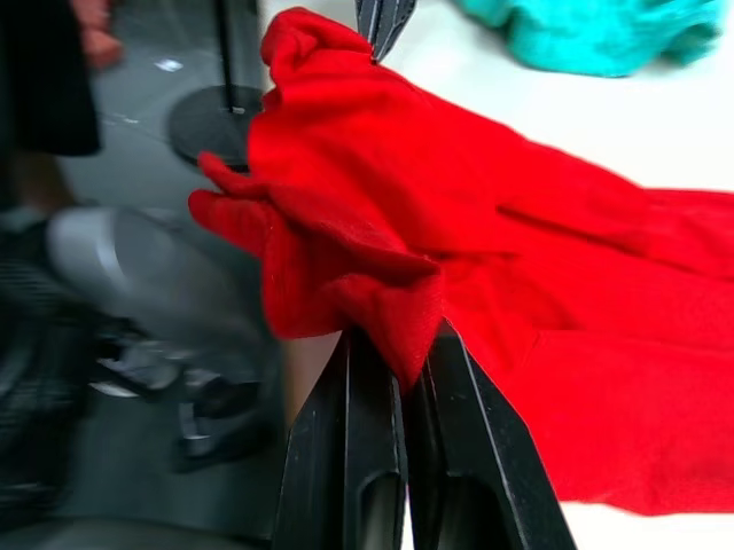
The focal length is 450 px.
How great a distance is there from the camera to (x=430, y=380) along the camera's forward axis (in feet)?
0.21

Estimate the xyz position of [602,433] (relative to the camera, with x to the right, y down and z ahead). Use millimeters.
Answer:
(96, 67, 185)

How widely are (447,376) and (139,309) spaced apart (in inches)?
16.52

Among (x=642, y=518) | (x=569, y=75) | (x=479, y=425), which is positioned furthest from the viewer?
(x=569, y=75)

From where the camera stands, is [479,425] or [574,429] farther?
[574,429]

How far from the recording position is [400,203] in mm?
203

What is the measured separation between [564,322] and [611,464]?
6.6cm

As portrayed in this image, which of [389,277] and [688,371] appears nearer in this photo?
[389,277]

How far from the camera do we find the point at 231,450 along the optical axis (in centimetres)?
79.0

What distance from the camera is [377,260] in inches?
3.06

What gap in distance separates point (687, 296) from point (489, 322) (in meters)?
0.12

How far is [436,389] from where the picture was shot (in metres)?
0.06

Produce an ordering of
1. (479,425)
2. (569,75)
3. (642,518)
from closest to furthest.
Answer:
(479,425) → (642,518) → (569,75)

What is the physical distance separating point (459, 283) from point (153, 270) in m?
0.31

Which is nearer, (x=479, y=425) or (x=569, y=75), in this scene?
(x=479, y=425)

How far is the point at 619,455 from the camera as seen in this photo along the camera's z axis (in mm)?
180

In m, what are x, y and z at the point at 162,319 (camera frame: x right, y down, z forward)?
(-0.206, 0.047, 0.445)

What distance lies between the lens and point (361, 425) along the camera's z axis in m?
0.06

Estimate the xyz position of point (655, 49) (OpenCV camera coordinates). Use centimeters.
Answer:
(24.8, -19.3, 38.6)

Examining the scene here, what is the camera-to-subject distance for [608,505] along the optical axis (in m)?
0.18

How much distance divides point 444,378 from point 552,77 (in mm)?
375

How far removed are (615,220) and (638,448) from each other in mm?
130

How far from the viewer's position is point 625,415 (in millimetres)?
191
